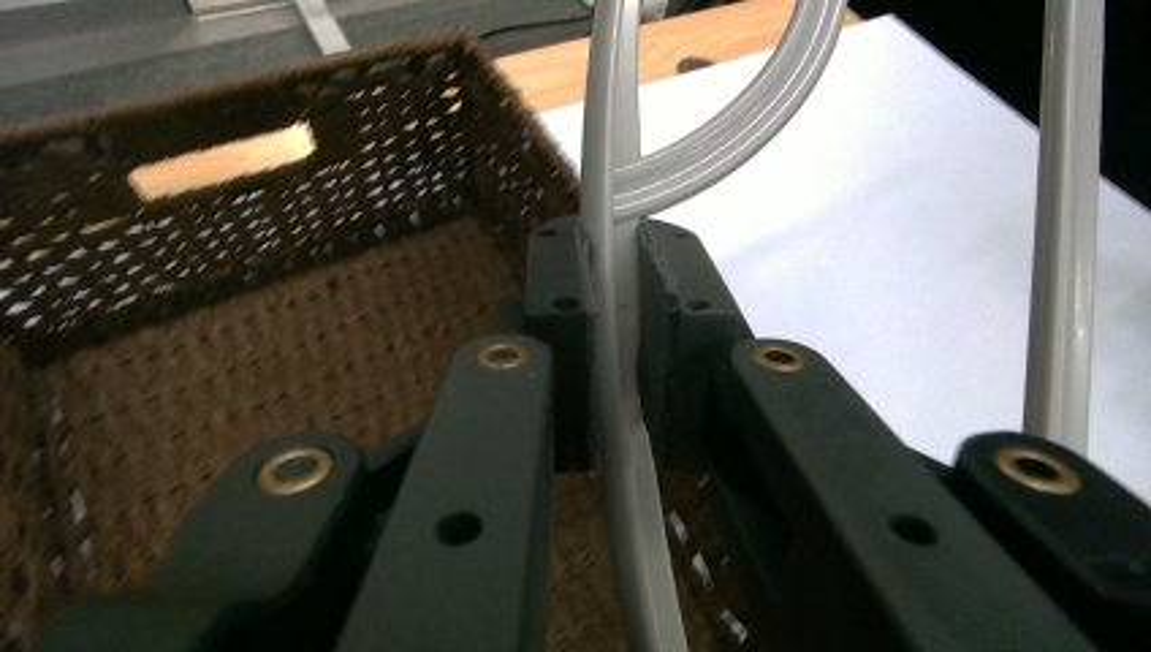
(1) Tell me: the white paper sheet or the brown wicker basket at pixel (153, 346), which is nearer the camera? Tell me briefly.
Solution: Looks like the brown wicker basket.
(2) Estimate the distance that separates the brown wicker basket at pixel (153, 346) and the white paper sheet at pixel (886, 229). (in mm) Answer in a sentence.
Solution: It comes to 494 millimetres.
